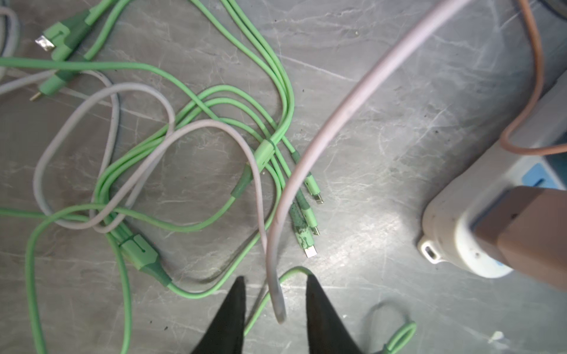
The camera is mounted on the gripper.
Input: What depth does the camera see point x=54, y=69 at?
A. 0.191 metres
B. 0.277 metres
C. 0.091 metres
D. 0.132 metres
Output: D.
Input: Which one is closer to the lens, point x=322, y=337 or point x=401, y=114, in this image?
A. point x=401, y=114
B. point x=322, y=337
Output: B.
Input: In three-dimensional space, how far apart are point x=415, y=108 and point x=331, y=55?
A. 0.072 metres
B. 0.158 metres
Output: A.
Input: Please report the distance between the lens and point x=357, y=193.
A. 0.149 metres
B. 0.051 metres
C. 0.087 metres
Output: A.
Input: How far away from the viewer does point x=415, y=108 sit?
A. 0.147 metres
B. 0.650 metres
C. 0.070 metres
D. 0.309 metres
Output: A.
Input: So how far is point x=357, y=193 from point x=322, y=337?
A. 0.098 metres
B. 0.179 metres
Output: A.
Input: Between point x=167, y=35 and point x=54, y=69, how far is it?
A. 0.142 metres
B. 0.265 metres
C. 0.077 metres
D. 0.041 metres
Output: C.
